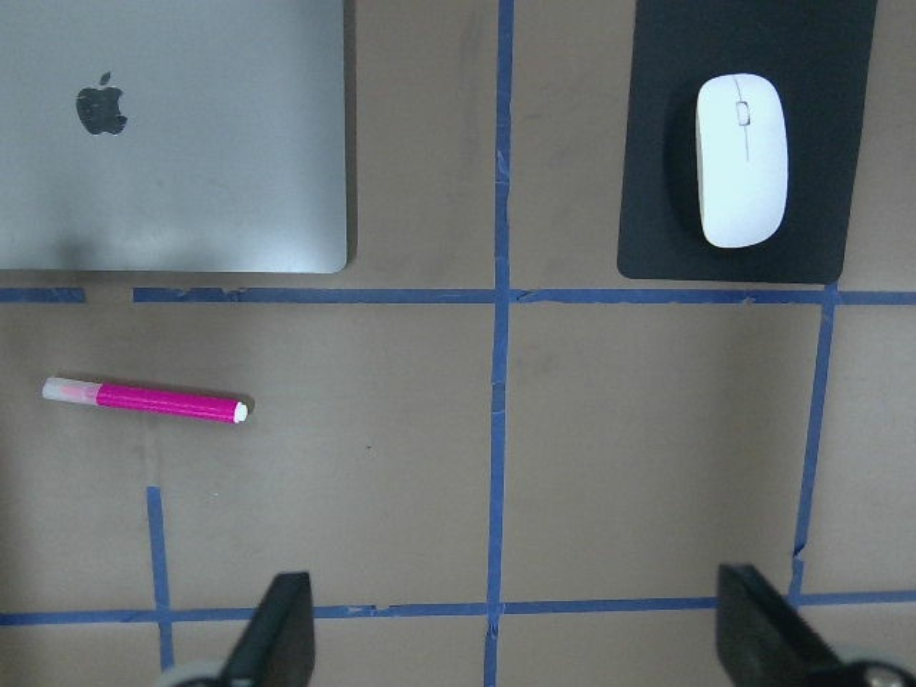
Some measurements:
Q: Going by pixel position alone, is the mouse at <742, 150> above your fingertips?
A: Yes
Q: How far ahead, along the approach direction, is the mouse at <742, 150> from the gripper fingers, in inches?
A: Roughly 11.5 in
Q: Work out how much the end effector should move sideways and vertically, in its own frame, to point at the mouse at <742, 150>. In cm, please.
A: Right: 17.0 cm, then up: 15.2 cm
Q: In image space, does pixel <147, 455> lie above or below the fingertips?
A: Above
